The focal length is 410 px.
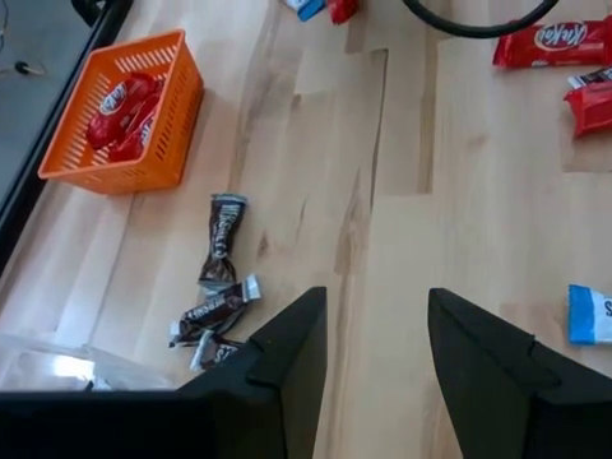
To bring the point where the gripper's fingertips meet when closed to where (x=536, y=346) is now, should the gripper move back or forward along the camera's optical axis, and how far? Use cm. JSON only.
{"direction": "back", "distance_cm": 3.9}

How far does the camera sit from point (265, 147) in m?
0.374

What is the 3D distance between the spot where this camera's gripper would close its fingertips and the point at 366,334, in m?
0.170

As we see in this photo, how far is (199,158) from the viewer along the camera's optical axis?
39.7cm

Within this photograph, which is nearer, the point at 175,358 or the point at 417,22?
the point at 175,358

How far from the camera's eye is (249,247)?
0.333 metres

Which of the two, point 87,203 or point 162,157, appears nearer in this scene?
point 162,157

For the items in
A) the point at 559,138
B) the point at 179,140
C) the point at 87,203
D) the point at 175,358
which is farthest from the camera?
the point at 87,203

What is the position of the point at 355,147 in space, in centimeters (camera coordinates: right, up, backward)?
(4.1, 6.8, -33.9)

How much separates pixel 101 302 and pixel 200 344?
123 mm

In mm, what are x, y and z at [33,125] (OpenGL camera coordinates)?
(-1449, 555, -2328)

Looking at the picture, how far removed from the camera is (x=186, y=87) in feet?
1.319

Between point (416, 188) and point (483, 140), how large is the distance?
6.2 centimetres

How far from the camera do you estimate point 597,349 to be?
216mm

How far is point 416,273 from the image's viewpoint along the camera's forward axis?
0.901 feet

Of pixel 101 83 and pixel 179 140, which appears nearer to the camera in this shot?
pixel 179 140

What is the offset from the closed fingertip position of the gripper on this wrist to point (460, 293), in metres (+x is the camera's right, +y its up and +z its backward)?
(0.080, -0.021, -0.150)

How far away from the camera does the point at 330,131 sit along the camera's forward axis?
1.166 ft

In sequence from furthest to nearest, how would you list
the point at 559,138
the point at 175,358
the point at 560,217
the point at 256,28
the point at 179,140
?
the point at 256,28 → the point at 179,140 → the point at 175,358 → the point at 559,138 → the point at 560,217

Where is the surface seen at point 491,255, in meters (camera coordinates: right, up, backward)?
(0.122, -0.017, -0.261)

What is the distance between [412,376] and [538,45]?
0.260m

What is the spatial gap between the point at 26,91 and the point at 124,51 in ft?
8.663

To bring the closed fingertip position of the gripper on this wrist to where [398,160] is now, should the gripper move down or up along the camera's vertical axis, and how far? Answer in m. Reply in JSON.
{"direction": "up", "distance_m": 0.074}

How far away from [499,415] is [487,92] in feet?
1.008

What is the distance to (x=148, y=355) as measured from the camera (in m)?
0.323

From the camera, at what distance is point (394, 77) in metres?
0.357

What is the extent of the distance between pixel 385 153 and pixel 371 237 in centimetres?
7.3
